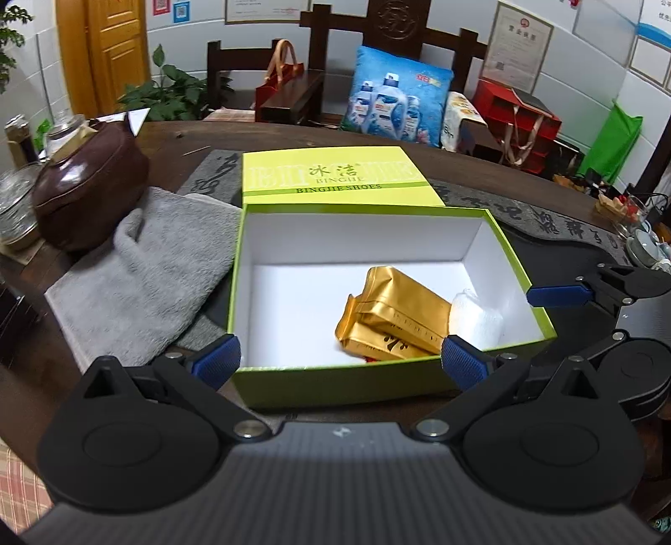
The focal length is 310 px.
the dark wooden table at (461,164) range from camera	618 millimetres
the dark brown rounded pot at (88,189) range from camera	288 millimetres
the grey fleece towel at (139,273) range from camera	322 millimetres
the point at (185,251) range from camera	368 millimetres
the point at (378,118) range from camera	1116 millimetres
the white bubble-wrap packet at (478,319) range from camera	284 millimetres
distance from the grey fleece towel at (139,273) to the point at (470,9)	1614 millimetres
